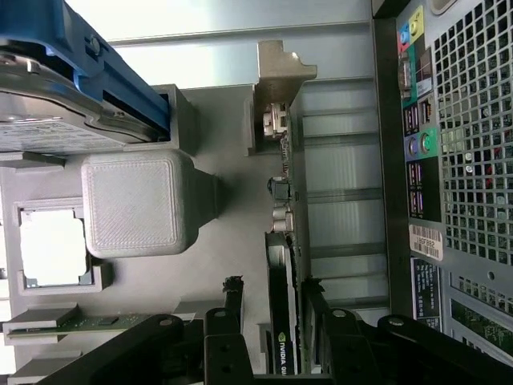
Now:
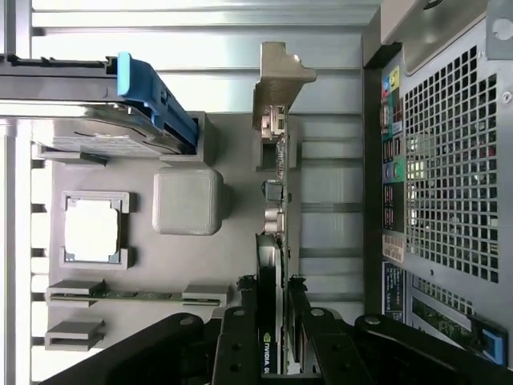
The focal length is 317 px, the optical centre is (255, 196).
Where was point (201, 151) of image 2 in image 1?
[176, 136]
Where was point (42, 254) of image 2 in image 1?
[1, 279]
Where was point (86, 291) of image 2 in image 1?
[54, 323]
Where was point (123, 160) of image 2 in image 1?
[86, 158]
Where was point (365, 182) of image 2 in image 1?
[383, 161]
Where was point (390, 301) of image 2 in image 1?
[423, 305]
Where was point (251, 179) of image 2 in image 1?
[244, 167]
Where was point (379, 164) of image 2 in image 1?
[400, 138]
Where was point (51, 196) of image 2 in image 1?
[2, 210]
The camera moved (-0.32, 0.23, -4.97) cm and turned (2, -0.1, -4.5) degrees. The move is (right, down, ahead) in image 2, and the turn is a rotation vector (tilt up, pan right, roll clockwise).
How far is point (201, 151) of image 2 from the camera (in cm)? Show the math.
In image 1: (176, 136)
Lens distortion: small
With the camera's turn undone = (176, 136) rotated by (-2, 0.1, 4.5) degrees = (182, 141)
Shift in x = 182 - 201 = -19 px
Pixels from centre = 182 - 255 = -73 px
Depth = (focal length · move right - pixels from centre · move ahead) / shift = (317 · (-0.32) - (-73) · (-4.97)) / (-19) = (-101.44 - 362.81) / (-19) = -464.25 / (-19) = 24.4 cm
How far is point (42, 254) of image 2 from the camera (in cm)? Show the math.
In image 1: (1, 279)
Lens distortion: small
With the camera's turn undone = (1, 279) rotated by (-2, 0.1, 4.5) degrees = (-7, 270)
Shift in x = -7 - 42 = -49 px
Pixels from centre = -7 - 255 = -262 px
Depth = (focal length · move right - pixels from centre · move ahead) / shift = (317 · (-0.32) - (-262) · (-4.97)) / (-49) = (-101.44 - 1302.14) / (-49) = -1403.58 / (-49) = 28.6 cm
